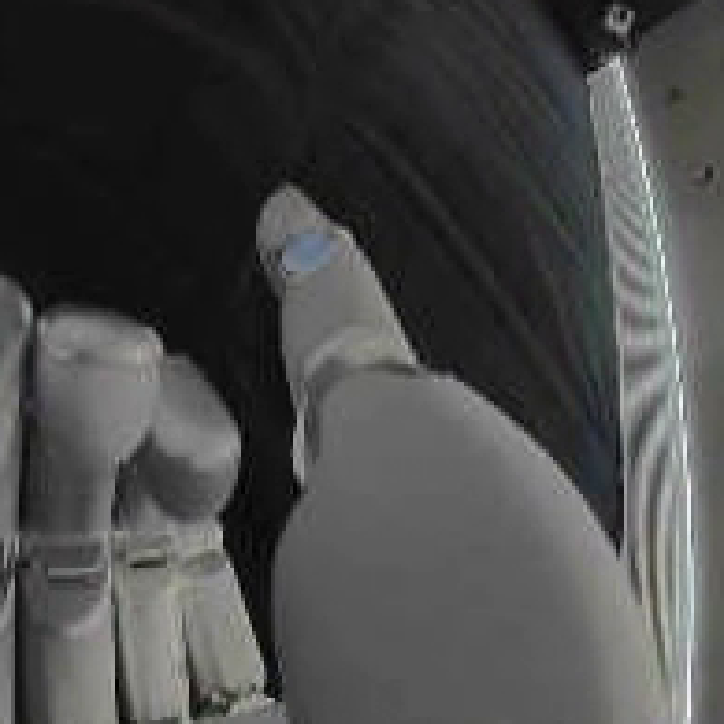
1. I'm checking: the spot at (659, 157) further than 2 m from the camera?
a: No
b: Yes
b
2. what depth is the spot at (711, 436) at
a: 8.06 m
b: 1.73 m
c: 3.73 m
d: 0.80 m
b
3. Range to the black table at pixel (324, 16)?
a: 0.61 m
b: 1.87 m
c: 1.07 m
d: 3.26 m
c
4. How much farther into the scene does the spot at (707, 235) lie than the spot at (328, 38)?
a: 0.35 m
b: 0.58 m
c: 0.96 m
c
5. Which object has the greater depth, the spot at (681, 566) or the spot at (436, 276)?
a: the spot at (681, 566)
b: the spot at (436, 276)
a
